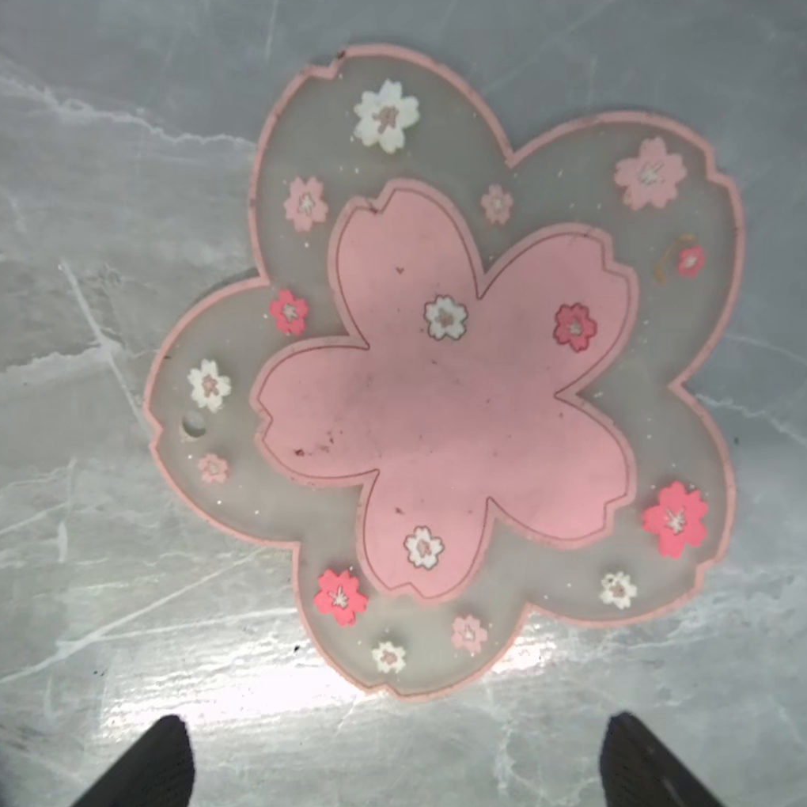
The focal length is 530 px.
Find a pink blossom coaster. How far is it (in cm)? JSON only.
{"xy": [421, 408], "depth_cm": 13.8}
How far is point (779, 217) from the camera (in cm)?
12.8
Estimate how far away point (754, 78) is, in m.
0.123
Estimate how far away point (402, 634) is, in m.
0.151
